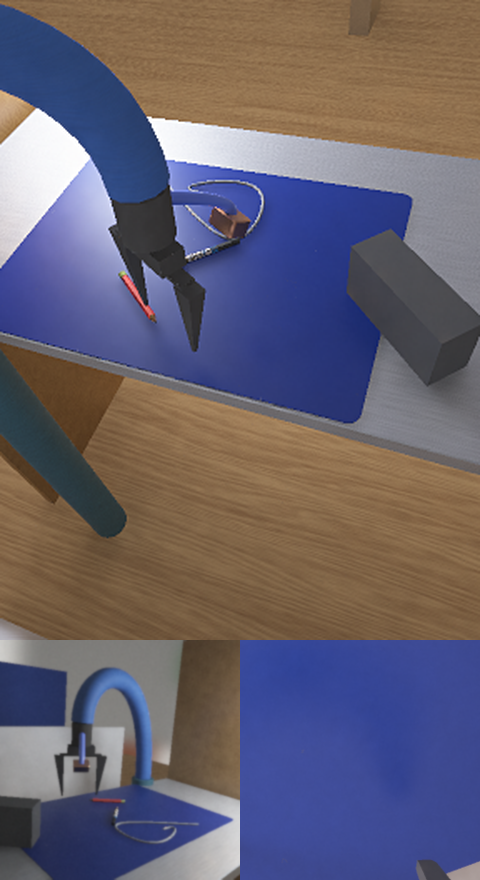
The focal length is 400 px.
In terms of depth, which comes first from the camera: the point at 405,876 or the point at 276,792?
Answer: point at 276,792
In terms of depth, which comes first from the camera: the point at 392,742 or the point at 376,851?
Answer: point at 392,742
what depth is the point at 312,708 at
(in millimetres) Number only.
Answer: 134
Find the depth of the point at 399,687. (in millimetres) Number only.
Answer: 134
